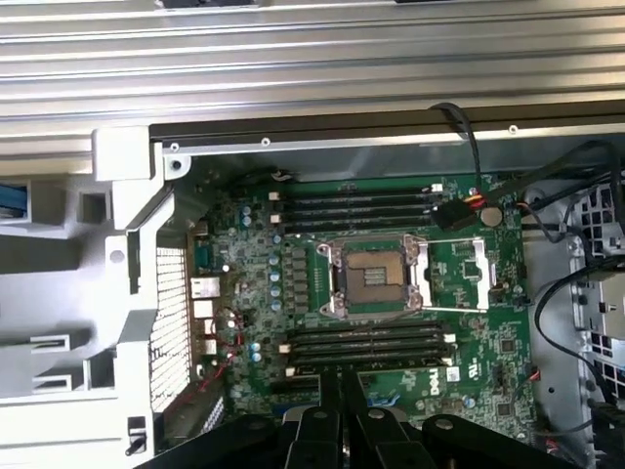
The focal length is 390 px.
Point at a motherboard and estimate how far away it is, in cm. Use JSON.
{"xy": [337, 276], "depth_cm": 35.8}
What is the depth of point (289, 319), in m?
0.356
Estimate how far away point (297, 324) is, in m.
0.356
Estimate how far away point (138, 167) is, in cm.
20.8
